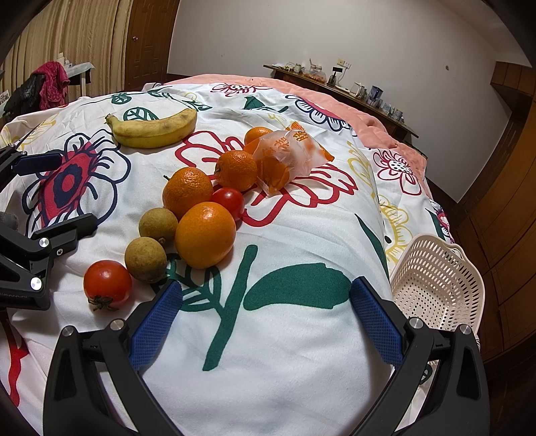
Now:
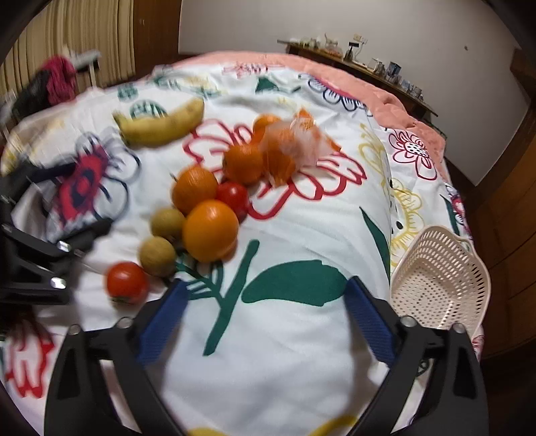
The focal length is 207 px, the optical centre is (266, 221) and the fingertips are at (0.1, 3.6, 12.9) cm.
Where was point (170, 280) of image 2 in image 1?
[160, 286]
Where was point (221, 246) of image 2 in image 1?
[218, 250]
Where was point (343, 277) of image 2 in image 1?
[348, 279]
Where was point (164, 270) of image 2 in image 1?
[154, 274]
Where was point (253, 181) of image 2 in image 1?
[246, 189]
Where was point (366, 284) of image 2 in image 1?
[372, 285]
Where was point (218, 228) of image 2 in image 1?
[216, 229]
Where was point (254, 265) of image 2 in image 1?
[254, 270]
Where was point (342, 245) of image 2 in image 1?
[343, 249]
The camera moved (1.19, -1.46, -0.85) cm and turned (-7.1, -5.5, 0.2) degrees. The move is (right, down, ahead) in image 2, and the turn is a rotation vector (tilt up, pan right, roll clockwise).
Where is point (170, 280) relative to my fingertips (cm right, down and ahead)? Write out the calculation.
Match in image 1: (160, 286)
Lens distortion: large, but it has little effect on this depth
Corrected for the turn = (160, 286) rotated by (7.1, 5.5, -0.2) degrees = (187, 257)
Disparity in y = 257 - 280 = -23 px
Pixels from centre = 257 - 221 = 36 px
Depth = (focal length * move down - pixels from centre * move ahead) / disparity = (207 * (-1.46) - 36 * (-0.85)) / (-23) = (-302.22 - (-30.6)) / (-23) = -271.62 / (-23) = 11.8 cm
Right of the camera ≈ -6.1 cm
Down from the camera ≈ 3.8 cm
From the fingertips = (right, down, depth) - fingertips = (-6.1, 3.8, 11.8) - (0.1, 3.6, 12.9) = (-6.2, 0.2, -1.1) cm
Would the fingertips close on that exact spot? no
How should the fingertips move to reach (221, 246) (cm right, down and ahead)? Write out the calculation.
Match in image 1: (218, 250)
Lens distortion: small
Corrected for the turn = (218, 250) rotated by (7.1, 5.5, -0.2) degrees = (239, 224)
Disparity in y = 224 - 246 = -22 px
Pixels from centre = 224 - 221 = 3 px
Depth = (focal length * move down - pixels from centre * move ahead) / disparity = (207 * (-1.46) - 3 * (-0.85)) / (-22) = (-302.22 - (-2.55)) / (-22) = -299.67 / (-22) = 13.6 cm
Right of the camera = (x - centre x) * depth / focal length = (221 - 266) * 13.6 / 207 = -3.0 cm
Down from the camera = (y - centre y) * depth / focal length = (246 - 221) * 13.6 / 207 = 1.6 cm
From the fingertips = (right, down, depth) - fingertips = (-3.0, 1.6, 13.6) - (0.1, 3.6, 12.9) = (-3.1, -2.0, 0.7) cm
Would the fingertips close on that exact spot? maybe
